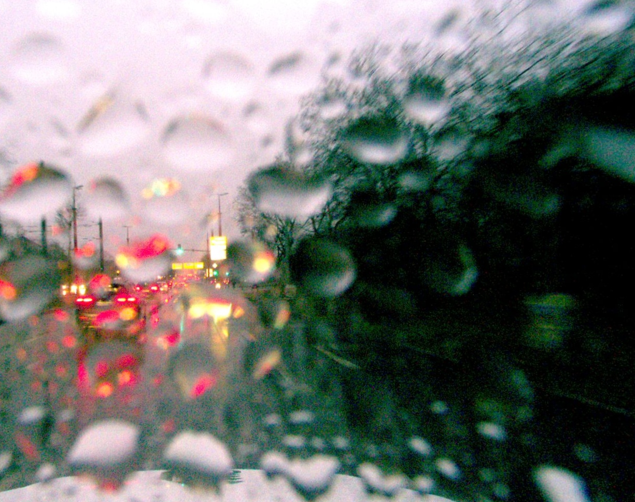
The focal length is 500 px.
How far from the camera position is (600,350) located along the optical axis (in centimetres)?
1020

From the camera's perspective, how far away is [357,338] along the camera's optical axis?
13.9m

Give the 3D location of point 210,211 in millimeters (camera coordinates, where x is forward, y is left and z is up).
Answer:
(63885, 14031, 5112)

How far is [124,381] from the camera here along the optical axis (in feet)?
41.2

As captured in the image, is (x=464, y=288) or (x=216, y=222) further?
(x=216, y=222)

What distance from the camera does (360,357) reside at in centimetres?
1050

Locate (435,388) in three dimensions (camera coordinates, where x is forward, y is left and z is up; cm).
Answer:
(759, -156, -192)

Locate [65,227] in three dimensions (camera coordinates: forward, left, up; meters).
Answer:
(30.94, 16.83, 1.63)

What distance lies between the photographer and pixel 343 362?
978cm

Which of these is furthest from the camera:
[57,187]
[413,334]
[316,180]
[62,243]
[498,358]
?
[57,187]

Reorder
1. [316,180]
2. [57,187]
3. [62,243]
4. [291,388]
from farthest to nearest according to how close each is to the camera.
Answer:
[57,187] → [62,243] → [316,180] → [291,388]

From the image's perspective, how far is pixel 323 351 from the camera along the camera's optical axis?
11102 mm

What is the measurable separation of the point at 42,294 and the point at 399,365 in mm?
23296

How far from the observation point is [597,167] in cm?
1744

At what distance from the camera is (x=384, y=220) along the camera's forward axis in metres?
25.3

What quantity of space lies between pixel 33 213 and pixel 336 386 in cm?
2442

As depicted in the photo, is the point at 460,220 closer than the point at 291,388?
No

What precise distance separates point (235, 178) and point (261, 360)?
912 inches

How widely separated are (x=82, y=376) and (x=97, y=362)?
56 cm

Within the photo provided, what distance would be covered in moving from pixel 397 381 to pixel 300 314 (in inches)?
561

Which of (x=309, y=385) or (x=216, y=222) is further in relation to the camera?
(x=216, y=222)

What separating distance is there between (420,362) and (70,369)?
863 cm

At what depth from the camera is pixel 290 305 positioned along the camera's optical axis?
27.0 metres
